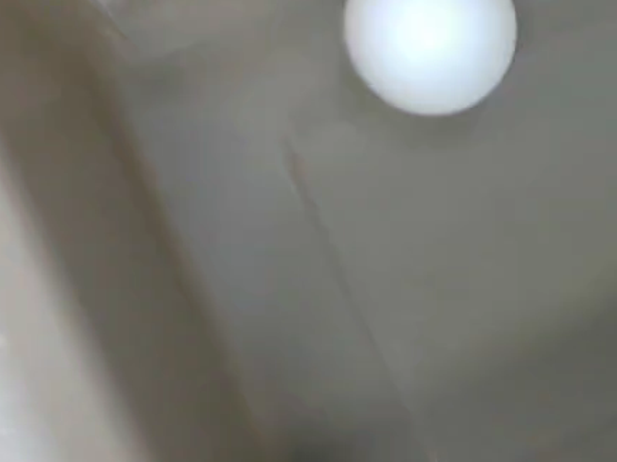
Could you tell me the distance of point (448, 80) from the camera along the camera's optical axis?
0.32 meters

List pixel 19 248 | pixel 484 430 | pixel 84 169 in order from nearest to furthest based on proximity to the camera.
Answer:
pixel 19 248 → pixel 84 169 → pixel 484 430

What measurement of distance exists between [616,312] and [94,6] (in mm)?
146

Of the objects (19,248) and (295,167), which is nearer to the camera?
(19,248)

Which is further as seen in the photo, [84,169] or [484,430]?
[484,430]

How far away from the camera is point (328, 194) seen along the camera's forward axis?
32.6cm

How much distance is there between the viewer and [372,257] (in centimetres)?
32.3

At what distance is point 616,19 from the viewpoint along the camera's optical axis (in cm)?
33.3

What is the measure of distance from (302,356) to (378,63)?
7.5cm

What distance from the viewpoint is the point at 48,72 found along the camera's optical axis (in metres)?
0.29

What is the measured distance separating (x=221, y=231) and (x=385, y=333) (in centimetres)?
4.7

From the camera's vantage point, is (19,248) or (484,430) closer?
(19,248)

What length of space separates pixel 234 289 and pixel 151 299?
4.0 centimetres

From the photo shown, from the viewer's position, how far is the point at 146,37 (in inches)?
12.95

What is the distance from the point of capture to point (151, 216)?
1.043 ft

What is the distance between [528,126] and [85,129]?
0.356ft

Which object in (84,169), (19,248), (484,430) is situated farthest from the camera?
(484,430)

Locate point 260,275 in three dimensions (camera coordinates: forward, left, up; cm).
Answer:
(32.2, 1.2, -1.1)

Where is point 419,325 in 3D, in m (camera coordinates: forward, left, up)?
(0.320, -0.027, -0.024)

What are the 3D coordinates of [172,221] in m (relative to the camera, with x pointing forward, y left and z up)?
(0.323, 0.032, 0.002)

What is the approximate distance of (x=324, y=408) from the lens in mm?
317

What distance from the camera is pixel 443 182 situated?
326mm
